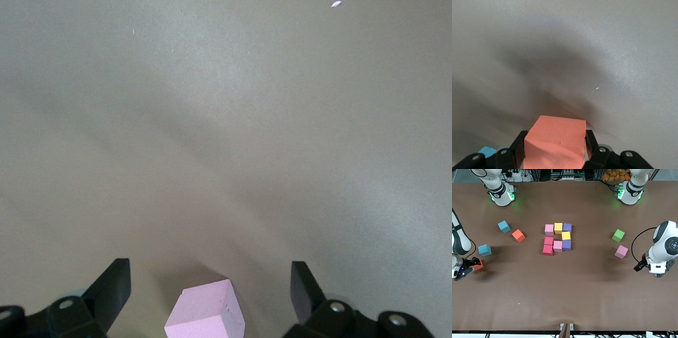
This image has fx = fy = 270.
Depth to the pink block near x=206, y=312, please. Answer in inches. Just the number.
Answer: 10.6
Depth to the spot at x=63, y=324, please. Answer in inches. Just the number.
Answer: 3.6
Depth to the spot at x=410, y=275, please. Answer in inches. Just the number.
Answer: 11.4
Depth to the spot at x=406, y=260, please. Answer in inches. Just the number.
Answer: 11.4
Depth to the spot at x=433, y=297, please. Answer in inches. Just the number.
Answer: 11.4
